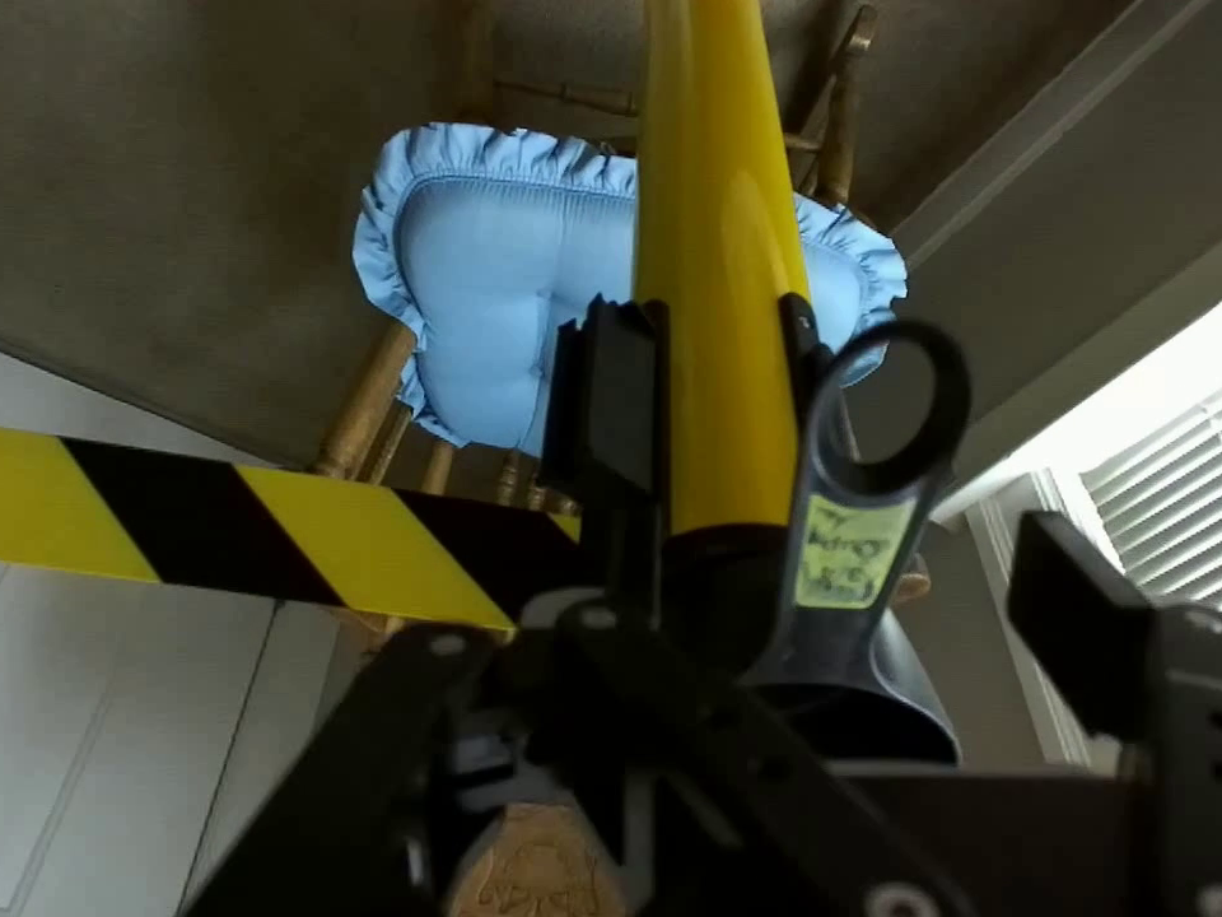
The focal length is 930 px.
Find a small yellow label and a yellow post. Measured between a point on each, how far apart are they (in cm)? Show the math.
Small yellow label: at (856, 533), depth ≈ 15.4 cm
Yellow post: at (721, 250), depth ≈ 29.7 cm
Offset across the image ≈ 8.0 cm
Depth offset = 29.7 − 15.4 = 14.3 cm
Distance = √(offset across the image² + depth offset²) = √(8.0² + 14.3²) = 16.4 cm
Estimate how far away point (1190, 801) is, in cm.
8.2
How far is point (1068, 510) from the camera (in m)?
0.912
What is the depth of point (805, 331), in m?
0.271
